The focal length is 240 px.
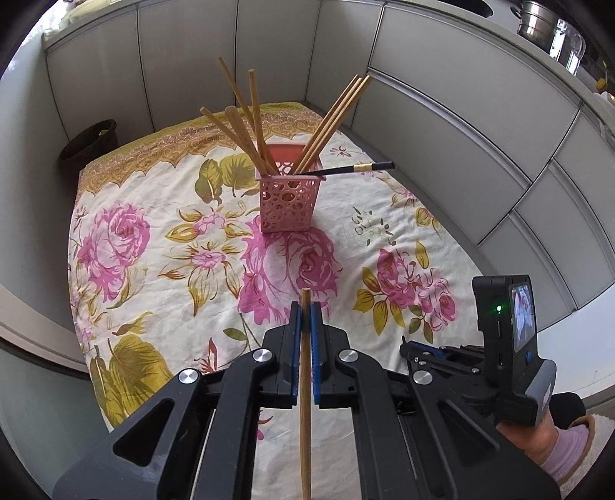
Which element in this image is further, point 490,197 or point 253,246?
point 490,197

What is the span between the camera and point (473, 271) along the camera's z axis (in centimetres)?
32.9

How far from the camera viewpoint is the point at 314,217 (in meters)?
0.351

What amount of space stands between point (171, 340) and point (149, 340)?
0.098 ft

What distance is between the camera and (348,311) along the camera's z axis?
0.275m

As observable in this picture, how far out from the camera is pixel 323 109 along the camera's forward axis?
3.485 ft

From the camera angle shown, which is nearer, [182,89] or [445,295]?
[445,295]

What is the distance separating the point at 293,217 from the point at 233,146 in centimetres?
24.0

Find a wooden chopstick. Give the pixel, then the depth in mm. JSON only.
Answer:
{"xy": [305, 384], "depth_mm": 115}

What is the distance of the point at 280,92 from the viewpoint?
1.016m

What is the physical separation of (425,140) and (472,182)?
220 millimetres

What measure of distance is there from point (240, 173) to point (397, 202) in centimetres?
27.6

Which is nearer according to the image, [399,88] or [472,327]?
[472,327]

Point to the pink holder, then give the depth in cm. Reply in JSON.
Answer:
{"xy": [288, 200], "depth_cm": 27.9}

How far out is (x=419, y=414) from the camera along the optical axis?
1.99 inches

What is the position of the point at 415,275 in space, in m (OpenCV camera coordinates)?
(0.154, 0.035, 0.315)

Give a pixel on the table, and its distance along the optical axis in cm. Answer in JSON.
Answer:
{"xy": [392, 230], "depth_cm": 35.5}

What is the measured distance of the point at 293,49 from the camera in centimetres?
81.9

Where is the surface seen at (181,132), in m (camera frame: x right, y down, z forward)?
(-0.276, -0.260, 0.419)

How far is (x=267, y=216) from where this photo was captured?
296mm
